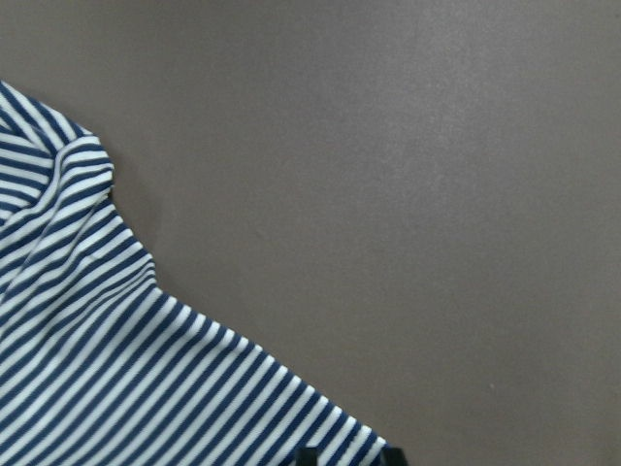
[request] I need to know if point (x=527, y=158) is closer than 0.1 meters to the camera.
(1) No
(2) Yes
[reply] (1)
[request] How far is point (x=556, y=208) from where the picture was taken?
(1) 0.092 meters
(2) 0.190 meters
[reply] (2)
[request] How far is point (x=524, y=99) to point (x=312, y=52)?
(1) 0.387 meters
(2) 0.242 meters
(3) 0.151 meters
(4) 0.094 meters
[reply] (4)
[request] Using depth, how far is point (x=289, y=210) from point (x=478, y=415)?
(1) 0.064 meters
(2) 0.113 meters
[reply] (2)
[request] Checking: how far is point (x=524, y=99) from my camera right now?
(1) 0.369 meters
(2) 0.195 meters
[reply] (2)
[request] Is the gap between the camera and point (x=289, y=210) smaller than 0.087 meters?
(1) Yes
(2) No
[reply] (2)
